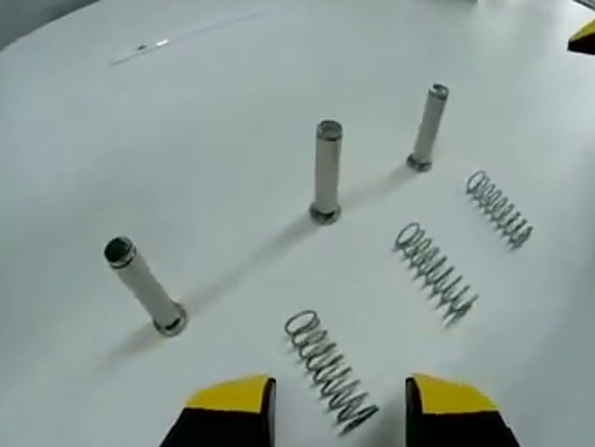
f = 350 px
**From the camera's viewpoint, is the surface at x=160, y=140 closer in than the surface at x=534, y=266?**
no

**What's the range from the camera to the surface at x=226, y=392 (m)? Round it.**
0.10 metres

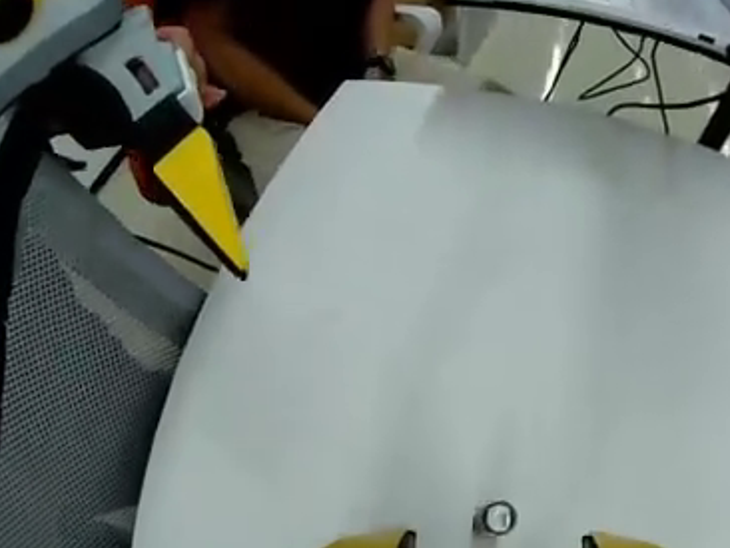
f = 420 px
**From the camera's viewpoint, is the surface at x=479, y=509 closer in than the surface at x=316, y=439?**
yes

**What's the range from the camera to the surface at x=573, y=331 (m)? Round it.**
0.24 metres

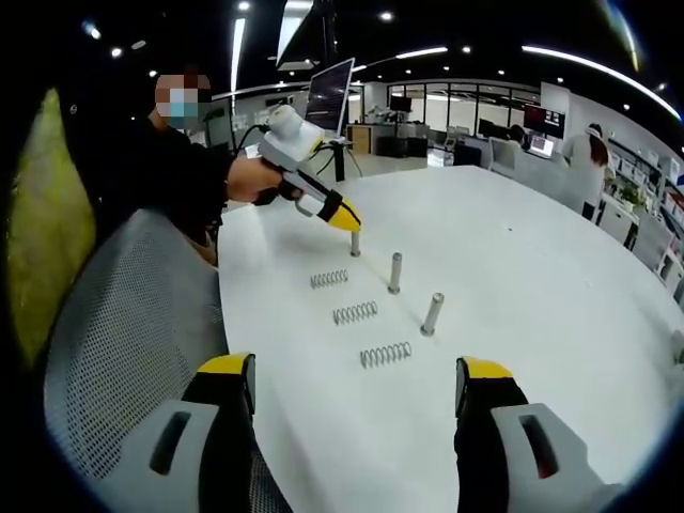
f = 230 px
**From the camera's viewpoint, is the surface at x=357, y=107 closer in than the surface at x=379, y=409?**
no

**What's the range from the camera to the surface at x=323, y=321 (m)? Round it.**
0.26 metres

